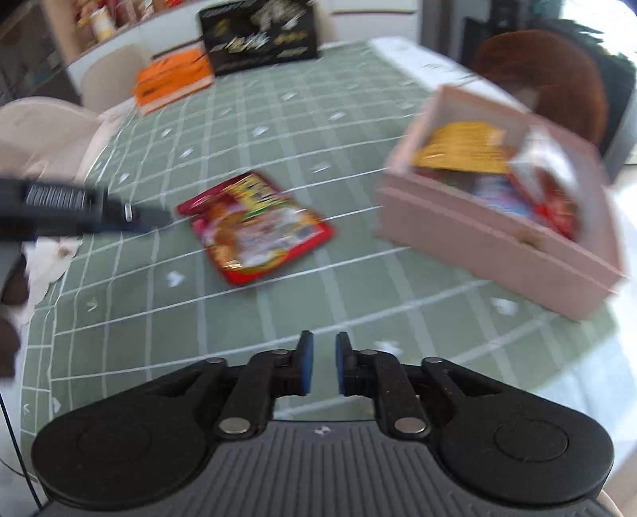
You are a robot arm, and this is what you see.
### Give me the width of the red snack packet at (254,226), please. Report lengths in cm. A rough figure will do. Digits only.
9

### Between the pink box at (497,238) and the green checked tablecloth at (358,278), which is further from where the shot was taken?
green checked tablecloth

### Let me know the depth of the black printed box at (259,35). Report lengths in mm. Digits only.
445

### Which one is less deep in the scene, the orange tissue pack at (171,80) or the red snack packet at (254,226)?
red snack packet

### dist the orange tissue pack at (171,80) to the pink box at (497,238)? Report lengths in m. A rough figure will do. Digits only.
0.58

